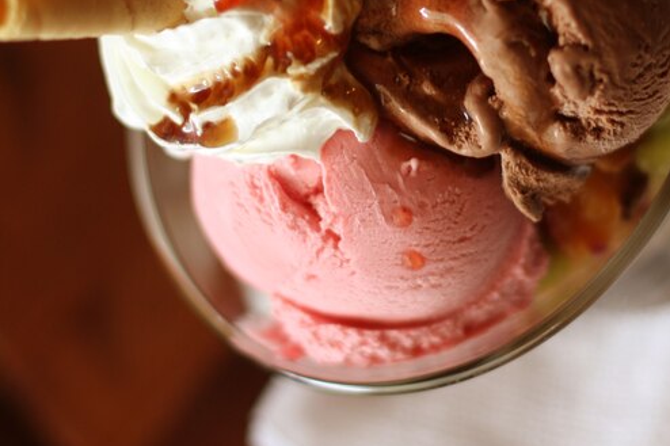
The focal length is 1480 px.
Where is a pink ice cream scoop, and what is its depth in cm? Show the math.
Position in the image: (370, 246)
Edge pixels: (200, 218), (541, 273)
Apparent size = sqrt((541 - 200)**2 + (273 - 218)**2) = 345 px
Actual size ~ 6.0 cm
Distance from the camera = focal length * actual size / apparent size = 1480 * 6.0 / 345 = 25.7 cm
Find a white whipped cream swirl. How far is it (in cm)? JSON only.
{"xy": [240, 33], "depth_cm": 22.5}
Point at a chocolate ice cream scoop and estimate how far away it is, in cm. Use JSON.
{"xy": [517, 23], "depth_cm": 21.8}
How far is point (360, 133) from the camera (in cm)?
23.4
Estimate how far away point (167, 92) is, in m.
0.234
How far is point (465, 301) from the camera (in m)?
0.266
